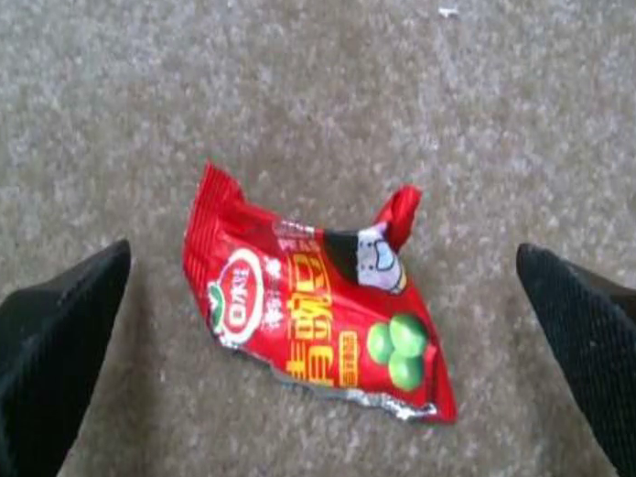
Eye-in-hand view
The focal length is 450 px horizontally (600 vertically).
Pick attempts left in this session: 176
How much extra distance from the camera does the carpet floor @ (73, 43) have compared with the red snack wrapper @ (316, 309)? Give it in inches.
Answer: around 1.4 inches
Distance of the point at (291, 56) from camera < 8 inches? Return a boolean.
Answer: true
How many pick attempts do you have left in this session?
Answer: 176 pick attempts
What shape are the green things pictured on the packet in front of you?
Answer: Round
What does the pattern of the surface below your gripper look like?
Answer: It is speckled with lighter and darker patches of greyish brown.
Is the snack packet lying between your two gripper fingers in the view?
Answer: Yes, the packet lies in the space between my two fingers.
